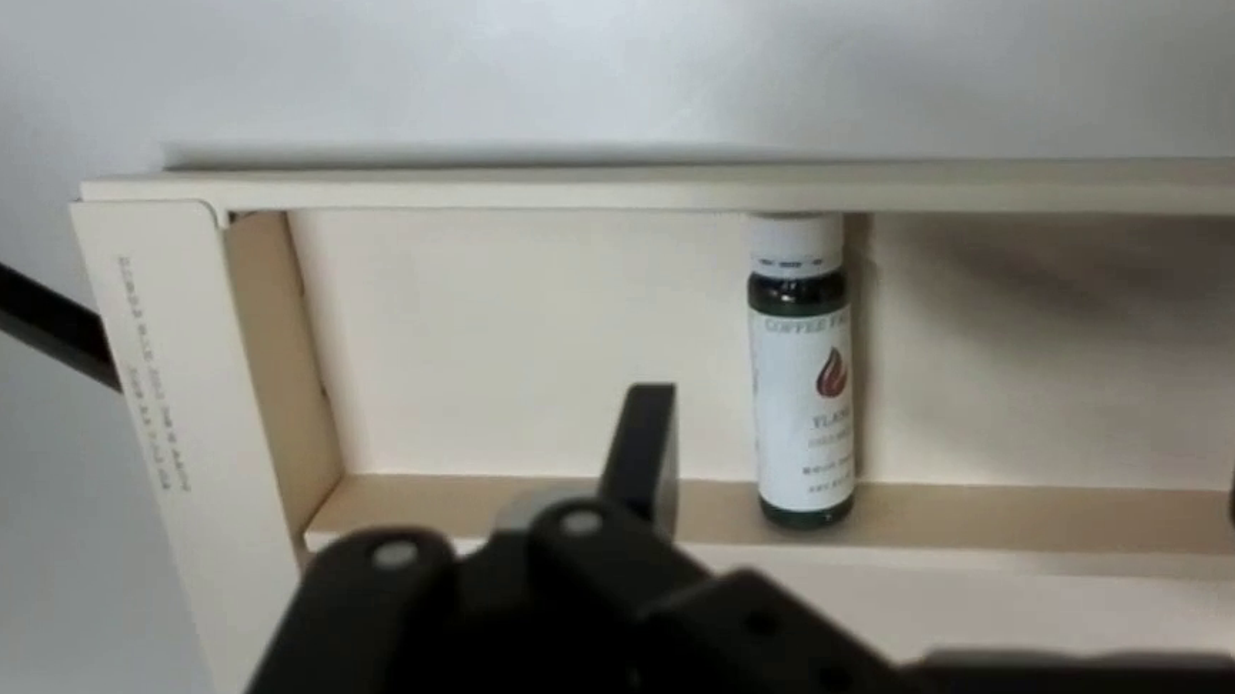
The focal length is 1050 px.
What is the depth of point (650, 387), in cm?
15.4
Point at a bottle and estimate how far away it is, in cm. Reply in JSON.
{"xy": [797, 297], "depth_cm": 23.3}
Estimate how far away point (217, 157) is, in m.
0.26
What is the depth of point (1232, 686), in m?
0.09
